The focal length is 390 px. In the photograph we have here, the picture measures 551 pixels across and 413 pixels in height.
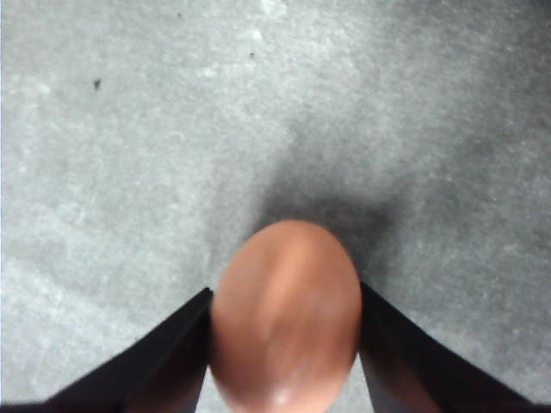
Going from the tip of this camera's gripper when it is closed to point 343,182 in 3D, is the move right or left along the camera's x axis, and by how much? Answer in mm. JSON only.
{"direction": "right", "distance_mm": 19}

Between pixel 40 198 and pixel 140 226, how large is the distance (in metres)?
0.04

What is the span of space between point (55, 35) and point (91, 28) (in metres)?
0.01

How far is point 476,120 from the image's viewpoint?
121mm

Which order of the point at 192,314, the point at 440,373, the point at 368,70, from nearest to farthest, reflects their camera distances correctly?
the point at 440,373 → the point at 192,314 → the point at 368,70

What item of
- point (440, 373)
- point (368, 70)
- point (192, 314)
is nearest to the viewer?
point (440, 373)

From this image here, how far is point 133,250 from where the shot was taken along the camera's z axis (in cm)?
14.3

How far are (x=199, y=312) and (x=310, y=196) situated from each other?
0.05 meters

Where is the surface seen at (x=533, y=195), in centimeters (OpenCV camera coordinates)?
(7.6, -0.3, 11.9)

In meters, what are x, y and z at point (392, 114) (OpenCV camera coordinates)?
(0.035, -0.029, 0.125)

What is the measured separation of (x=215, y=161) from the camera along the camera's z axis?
0.447 feet

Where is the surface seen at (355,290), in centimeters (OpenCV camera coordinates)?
(1.9, 2.2, 10.0)

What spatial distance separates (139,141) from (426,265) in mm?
108

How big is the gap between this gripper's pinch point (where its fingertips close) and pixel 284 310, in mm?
34

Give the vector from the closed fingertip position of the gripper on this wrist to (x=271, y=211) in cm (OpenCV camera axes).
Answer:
(-0.5, -2.8, 1.0)

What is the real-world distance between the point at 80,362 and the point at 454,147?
0.15 meters

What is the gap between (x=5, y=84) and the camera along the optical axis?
0.492 feet

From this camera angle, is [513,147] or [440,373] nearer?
[440,373]

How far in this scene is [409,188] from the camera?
0.410ft

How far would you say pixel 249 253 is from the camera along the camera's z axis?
4.02 inches

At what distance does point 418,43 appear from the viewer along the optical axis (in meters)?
0.12

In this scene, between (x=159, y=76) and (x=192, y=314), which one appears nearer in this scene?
(x=192, y=314)

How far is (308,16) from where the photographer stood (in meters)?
0.13

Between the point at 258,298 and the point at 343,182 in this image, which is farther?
the point at 343,182

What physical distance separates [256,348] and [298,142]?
2.75 inches

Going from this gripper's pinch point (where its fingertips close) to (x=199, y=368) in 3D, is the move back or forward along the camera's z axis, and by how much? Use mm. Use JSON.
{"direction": "back", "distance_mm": 22}

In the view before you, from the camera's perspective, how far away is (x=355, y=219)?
0.13 metres
